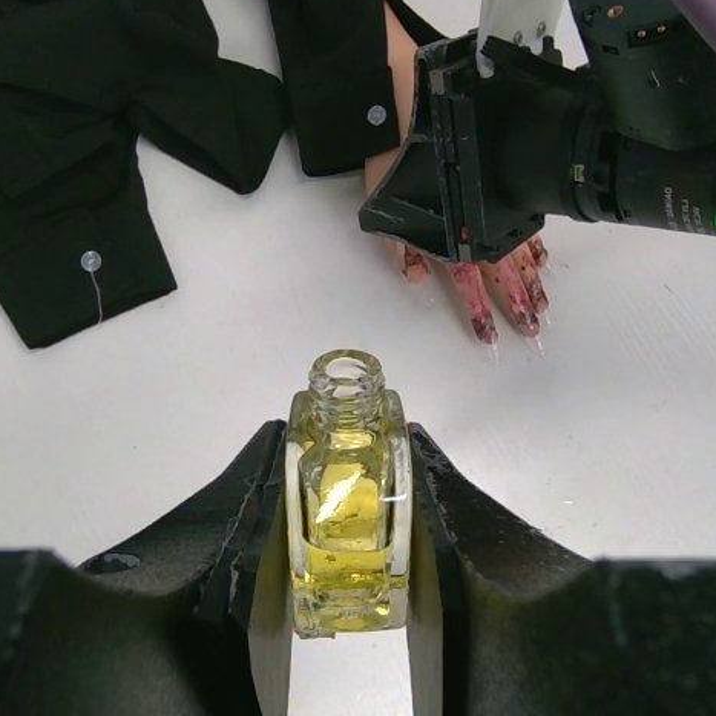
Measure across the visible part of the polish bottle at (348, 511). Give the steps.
Actual size ≈ 5.0 cm
Edge pixels: (348, 351), (348, 632)
Size in pixels = 632 - 351 = 281 px
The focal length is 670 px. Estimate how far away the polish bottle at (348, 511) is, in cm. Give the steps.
Distance = focal length * actual size / size in pixels = 670 * 5.0 / 281 = 11.9 cm
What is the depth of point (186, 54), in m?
0.393
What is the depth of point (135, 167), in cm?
39.8
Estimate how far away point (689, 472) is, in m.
0.410
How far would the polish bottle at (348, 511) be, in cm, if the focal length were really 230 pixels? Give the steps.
Distance = focal length * actual size / size in pixels = 230 * 5.0 / 281 = 4.1 cm
